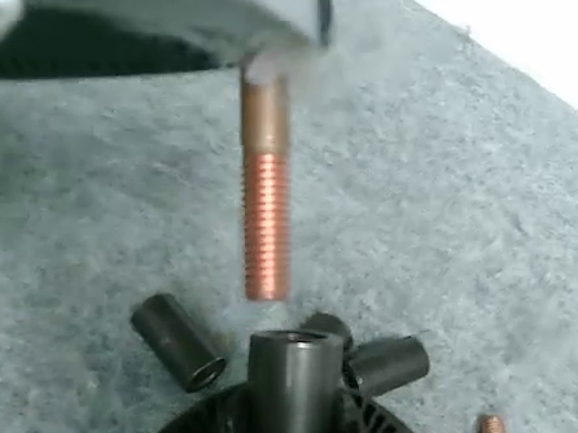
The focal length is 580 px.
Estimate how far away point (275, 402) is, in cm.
11.6
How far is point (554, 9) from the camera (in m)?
0.415
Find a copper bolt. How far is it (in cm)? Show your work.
Location: (265, 103)
Opposite edges: (264, 83), (267, 299)
Size in the image = √((267 − 264)² + (299 − 83)²) = 216 px
Actual size ≈ 4.1 cm
Distance = focal length × actual size / size in the image = 580 × 4.1 / 216 = 11.0 cm
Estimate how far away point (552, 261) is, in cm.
30.7
